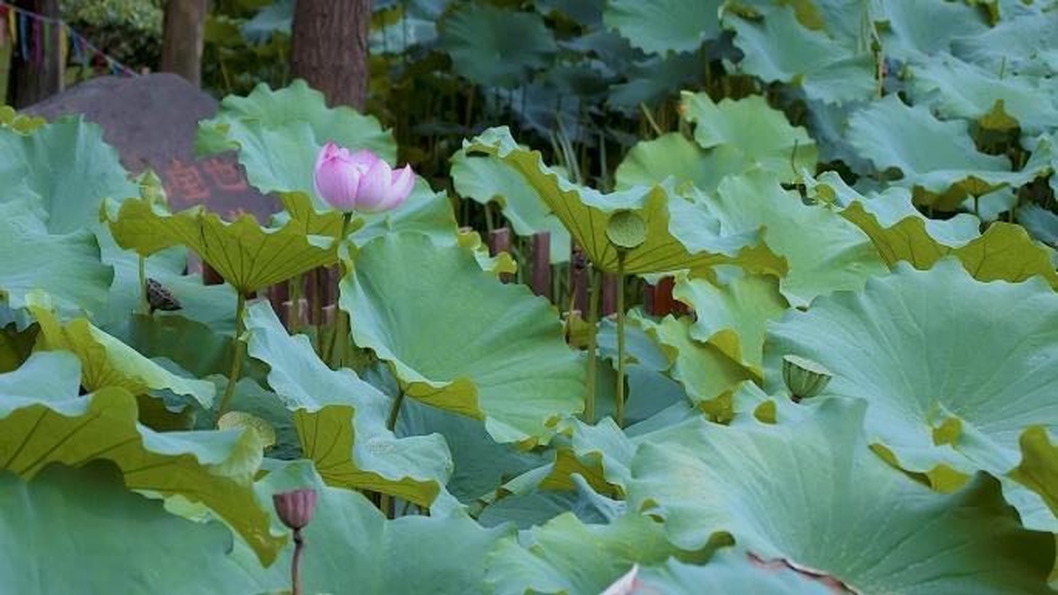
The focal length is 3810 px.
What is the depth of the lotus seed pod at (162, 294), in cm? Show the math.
Opposite edges: (146, 301), (180, 301)
Real size ≈ 6.2 cm
Size in pixels = 180 - 146 = 34 px
Distance from the camera = focal length * real size / size in pixels = 3810 * 6.2 / 34 = 694.8 cm
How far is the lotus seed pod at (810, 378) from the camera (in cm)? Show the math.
Opposite edges: (782, 377), (832, 377)
Real size ≈ 8.4 cm
Size in pixels = 832 - 782 = 50 px
Distance from the camera = focal length * real size / size in pixels = 3810 * 8.4 / 50 = 640.1 cm
